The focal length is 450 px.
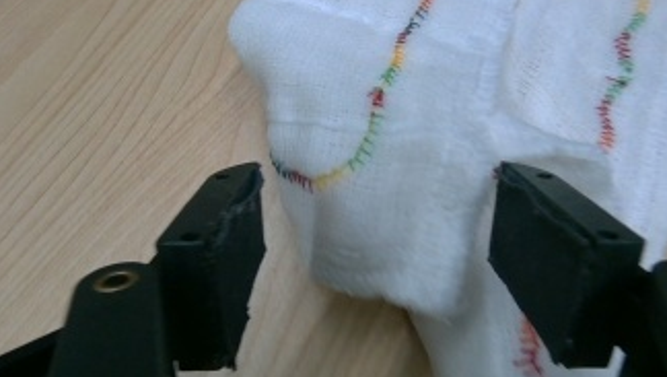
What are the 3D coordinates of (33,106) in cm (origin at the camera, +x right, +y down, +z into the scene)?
(-11.4, -3.1, 17.5)

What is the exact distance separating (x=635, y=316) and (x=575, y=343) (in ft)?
0.035

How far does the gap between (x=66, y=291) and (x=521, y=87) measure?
15.8cm

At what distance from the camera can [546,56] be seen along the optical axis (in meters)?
0.154

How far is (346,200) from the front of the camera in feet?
0.396

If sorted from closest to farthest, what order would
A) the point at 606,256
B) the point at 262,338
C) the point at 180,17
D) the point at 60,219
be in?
the point at 606,256 → the point at 262,338 → the point at 60,219 → the point at 180,17

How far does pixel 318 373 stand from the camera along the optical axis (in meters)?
0.121

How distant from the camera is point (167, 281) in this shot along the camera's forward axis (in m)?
0.075

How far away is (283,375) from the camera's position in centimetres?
12.2

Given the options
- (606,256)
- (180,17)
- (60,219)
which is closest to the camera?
(606,256)

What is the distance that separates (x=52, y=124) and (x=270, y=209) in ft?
0.310

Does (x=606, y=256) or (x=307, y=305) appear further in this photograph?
(x=307, y=305)

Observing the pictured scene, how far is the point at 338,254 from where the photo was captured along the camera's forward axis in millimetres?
122

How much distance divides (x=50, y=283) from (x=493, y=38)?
162mm

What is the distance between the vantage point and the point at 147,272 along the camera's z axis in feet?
0.243

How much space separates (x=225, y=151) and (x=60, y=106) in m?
0.071

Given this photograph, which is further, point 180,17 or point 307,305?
point 180,17

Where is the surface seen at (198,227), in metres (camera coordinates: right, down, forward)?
(-0.023, 0.007, 0.078)

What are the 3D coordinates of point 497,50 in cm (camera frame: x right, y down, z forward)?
(5.3, -4.5, 14.4)

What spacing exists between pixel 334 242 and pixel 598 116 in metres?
0.098

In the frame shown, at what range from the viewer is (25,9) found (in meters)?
0.199

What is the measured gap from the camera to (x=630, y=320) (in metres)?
0.071
